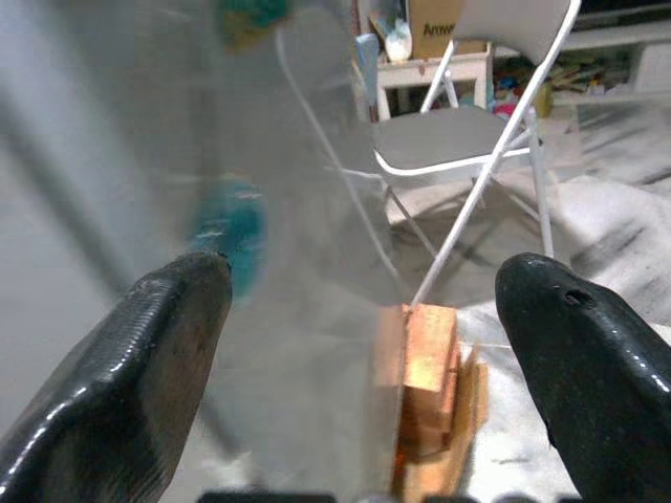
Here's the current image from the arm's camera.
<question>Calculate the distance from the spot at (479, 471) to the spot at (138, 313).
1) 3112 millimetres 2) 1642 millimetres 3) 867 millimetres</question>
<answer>3)</answer>
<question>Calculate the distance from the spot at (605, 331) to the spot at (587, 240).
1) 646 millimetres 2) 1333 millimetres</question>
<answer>2)</answer>
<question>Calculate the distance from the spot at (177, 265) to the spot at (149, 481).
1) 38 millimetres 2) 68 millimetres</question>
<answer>1)</answer>
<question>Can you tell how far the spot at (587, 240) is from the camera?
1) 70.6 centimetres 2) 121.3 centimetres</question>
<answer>2)</answer>
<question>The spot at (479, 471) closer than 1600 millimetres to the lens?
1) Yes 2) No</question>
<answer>1)</answer>
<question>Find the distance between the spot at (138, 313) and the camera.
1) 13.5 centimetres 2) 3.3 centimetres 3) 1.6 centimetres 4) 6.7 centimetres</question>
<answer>4)</answer>
